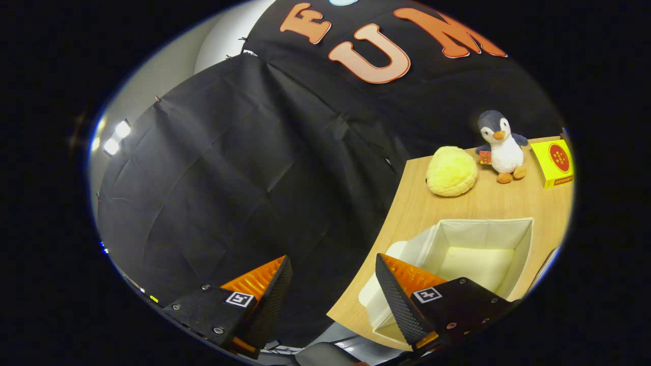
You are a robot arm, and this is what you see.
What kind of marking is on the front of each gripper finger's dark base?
A small black and white square marker
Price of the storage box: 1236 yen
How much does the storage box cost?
1236 yen
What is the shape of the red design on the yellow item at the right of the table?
Round
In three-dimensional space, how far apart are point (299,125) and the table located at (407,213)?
Around 69.7 cm.
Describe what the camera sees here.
A two-fingered gripper with orange and black fingertips reaches toward a light wooden table. On the table are a plush penguin, a fluffy yellow object, a cream open-topped box and a yellow item with a red design. Black fabric hangs behind, with large orange letters on it.
